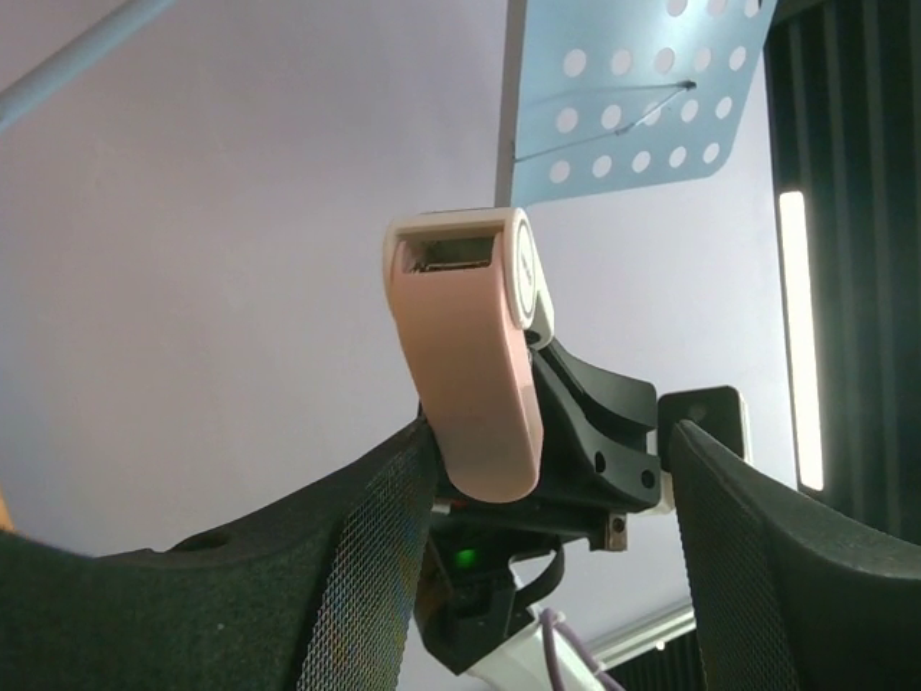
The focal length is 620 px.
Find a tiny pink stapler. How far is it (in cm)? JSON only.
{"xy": [469, 303], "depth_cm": 11.6}
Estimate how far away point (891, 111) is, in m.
2.270
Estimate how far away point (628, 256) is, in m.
0.798
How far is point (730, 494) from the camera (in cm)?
9.5
